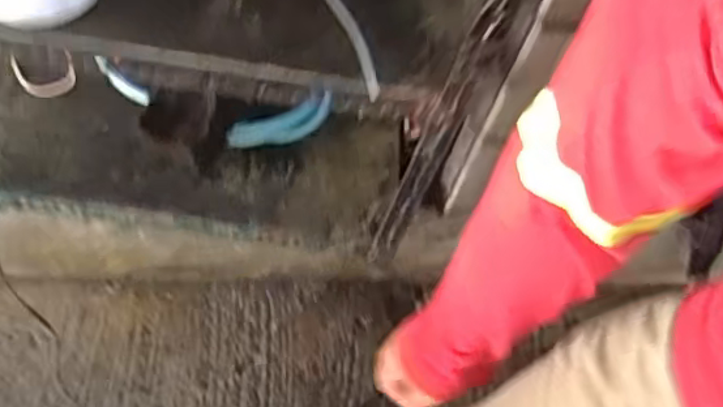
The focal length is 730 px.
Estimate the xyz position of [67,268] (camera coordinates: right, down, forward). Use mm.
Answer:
(-517, 112, 1243)

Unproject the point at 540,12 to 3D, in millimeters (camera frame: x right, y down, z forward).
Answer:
(183, -198, 762)

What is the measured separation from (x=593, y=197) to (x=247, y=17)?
49.6 centimetres

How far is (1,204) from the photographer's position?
97.3 cm

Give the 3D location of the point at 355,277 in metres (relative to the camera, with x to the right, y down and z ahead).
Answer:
(-0.015, 0.132, 1.331)

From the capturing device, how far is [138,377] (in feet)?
4.056

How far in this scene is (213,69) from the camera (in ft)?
2.462

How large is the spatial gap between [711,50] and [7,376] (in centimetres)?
122.3

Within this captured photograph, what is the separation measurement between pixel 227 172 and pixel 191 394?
437mm

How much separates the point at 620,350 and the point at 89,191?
72.1 cm

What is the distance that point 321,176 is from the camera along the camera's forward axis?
1070mm

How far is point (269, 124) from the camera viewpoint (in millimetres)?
1060

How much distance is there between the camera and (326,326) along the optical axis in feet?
4.287

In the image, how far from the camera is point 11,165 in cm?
97.1

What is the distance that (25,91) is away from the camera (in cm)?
102.4

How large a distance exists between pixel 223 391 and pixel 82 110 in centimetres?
52.9

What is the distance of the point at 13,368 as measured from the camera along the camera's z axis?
121.3 cm

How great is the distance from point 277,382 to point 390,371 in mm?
551
